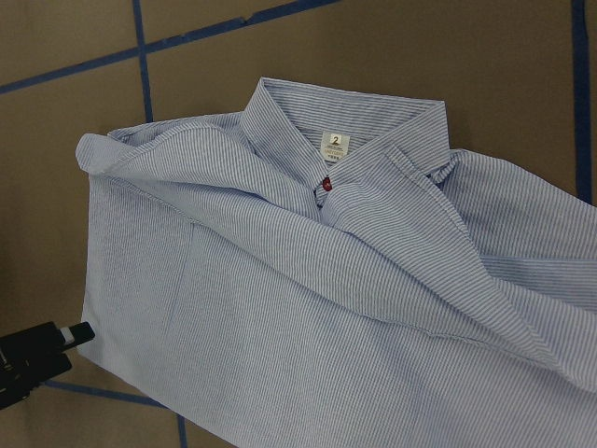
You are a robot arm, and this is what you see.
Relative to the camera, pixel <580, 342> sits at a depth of 10.9 in.
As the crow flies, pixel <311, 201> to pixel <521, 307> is 6.9 in.
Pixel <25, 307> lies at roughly 22.9 in from the camera.
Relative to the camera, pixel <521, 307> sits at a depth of 11.6 in.
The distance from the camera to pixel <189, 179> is 15.1 in.
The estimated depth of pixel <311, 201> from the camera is 14.4 in.
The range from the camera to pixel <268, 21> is 15.2 in.
